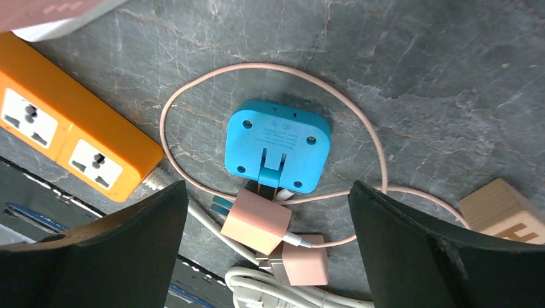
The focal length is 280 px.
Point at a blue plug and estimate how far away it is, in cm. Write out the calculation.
Position in the image: (279, 135)
Endpoints: (227, 133), (326, 158)
Apparent size = √((326 − 227)² + (158 − 133)²) = 102 px
Physical size ≈ 6.4 cm
Depth = focal length × physical size ÷ apparent size = 280 × 6.4 ÷ 102 = 17.6 cm
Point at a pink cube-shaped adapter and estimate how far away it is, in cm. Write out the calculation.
Position in the image: (258, 218)
Endpoints: (230, 209), (284, 235)
Apparent size = √((284 − 230)² + (235 − 209)²) = 60 px
Physical size ≈ 4.2 cm
Depth = focal length × physical size ÷ apparent size = 280 × 4.2 ÷ 60 = 19.6 cm
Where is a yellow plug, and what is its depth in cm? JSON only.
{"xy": [55, 115], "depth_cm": 17.6}
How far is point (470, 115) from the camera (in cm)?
15.6
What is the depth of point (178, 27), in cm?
16.0
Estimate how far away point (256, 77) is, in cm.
16.8
